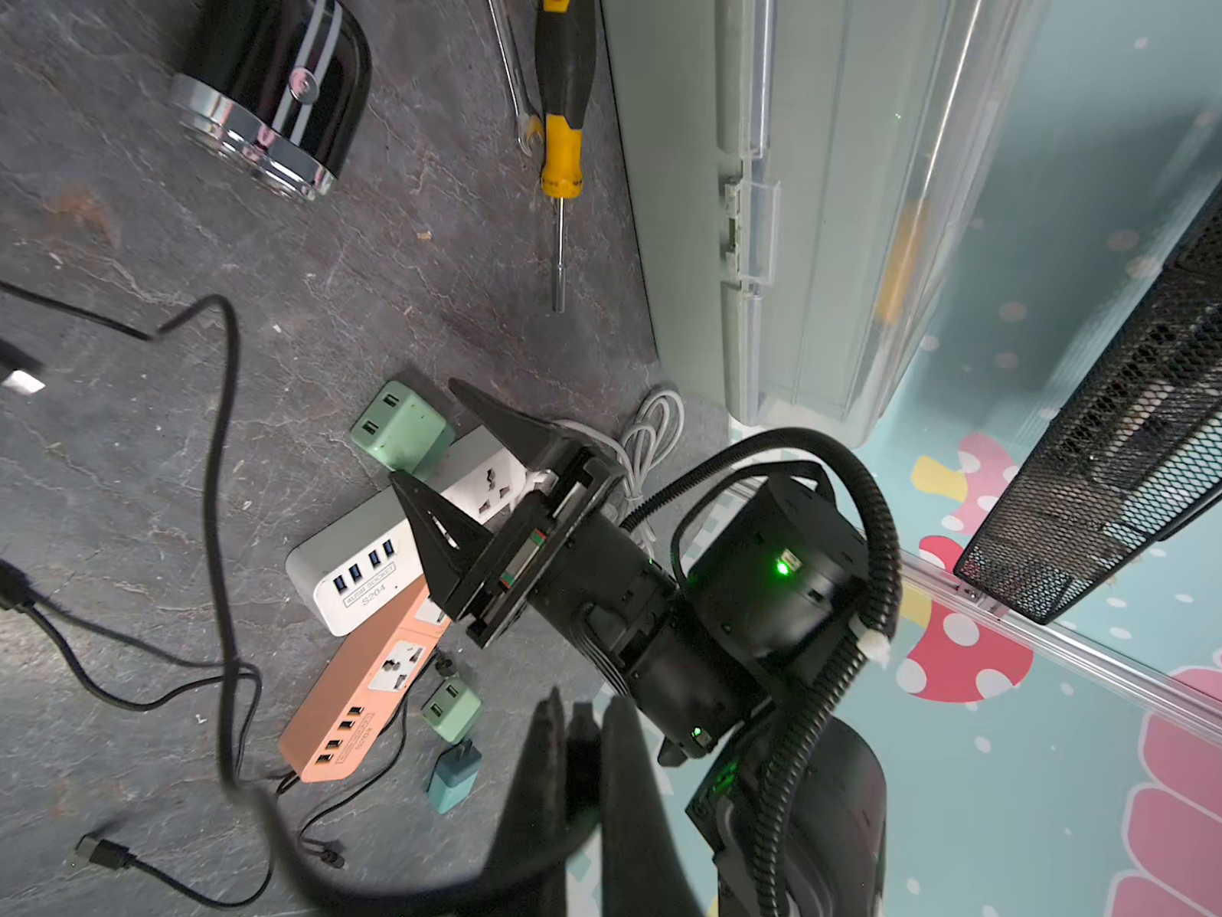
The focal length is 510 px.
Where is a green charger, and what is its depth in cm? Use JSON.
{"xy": [400, 429], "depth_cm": 28.6}
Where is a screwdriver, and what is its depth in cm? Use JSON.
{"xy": [563, 167], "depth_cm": 31.3}
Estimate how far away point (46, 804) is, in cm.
23.7
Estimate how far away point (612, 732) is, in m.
0.084
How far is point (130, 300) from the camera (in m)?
0.196
